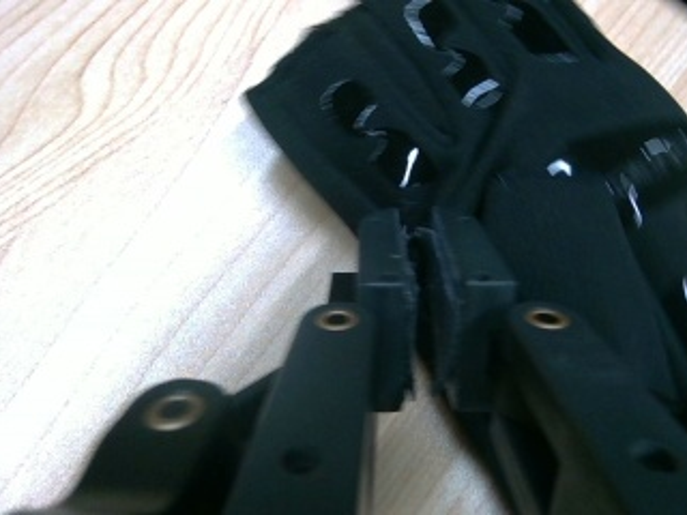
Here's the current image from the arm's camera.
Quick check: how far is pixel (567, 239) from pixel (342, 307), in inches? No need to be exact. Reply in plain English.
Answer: Pixel (567, 239) and pixel (342, 307) sit about 2in from each other.
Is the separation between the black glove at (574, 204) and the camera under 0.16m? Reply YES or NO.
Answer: YES
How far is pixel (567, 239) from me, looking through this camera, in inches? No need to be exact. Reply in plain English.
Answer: Seen from the camera, pixel (567, 239) lies at a depth of 4in.
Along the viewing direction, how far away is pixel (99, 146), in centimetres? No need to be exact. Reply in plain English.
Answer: From where the picture was taken, pixel (99, 146) is about 12cm away.
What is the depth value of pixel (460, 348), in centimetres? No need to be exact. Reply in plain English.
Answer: In camera coordinates, pixel (460, 348) has a depth of 8cm.
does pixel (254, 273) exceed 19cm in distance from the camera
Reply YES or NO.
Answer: NO
